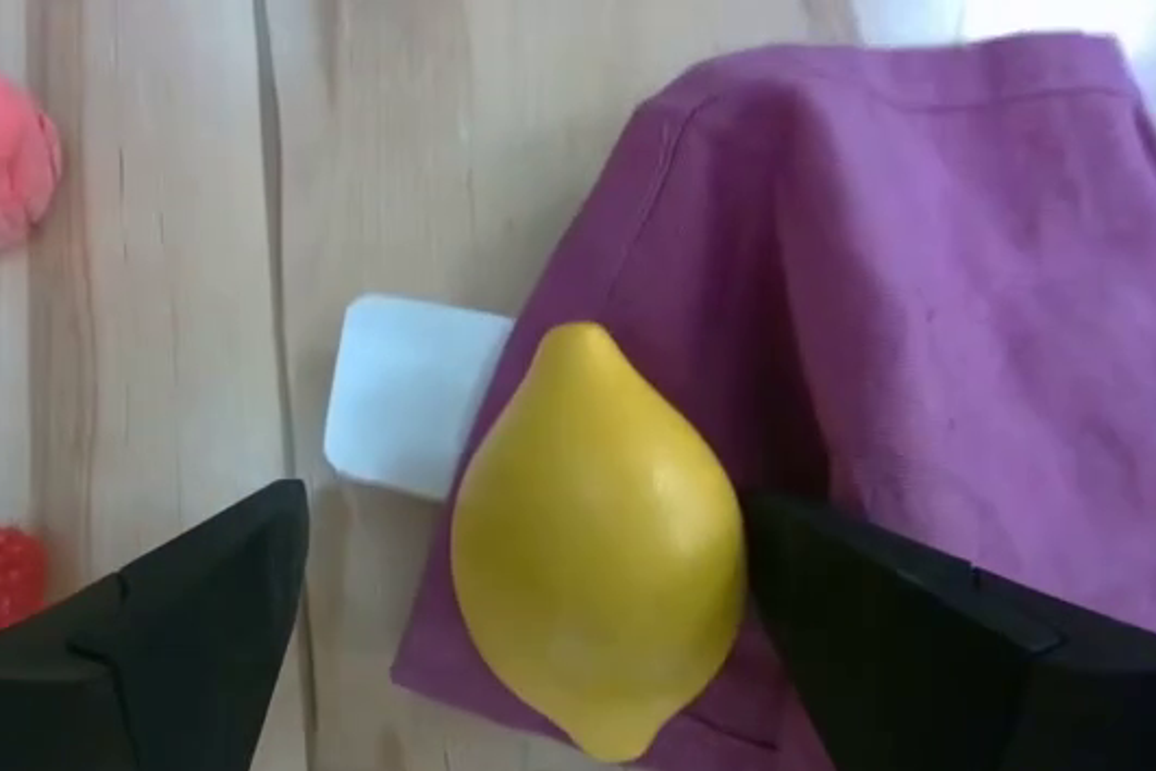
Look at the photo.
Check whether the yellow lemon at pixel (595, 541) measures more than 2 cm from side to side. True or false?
True.
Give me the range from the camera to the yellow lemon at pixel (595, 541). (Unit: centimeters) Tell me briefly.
9.2 cm or so.
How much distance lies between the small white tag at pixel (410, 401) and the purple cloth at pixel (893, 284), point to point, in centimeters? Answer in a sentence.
It comes to 7.9 cm.
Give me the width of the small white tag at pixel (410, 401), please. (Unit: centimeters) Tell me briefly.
Approximately 2.7 cm.
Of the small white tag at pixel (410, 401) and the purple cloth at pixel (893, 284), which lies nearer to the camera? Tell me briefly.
The purple cloth, it seems.
